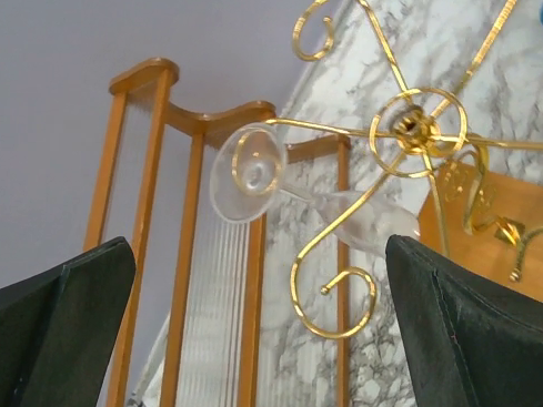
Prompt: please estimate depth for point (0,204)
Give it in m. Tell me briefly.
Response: Somewhere near 0.547 m.

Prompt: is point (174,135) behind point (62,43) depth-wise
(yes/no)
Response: Yes

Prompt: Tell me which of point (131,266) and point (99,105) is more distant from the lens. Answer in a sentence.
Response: Point (99,105) is further.

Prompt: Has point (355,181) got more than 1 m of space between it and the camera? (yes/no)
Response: No

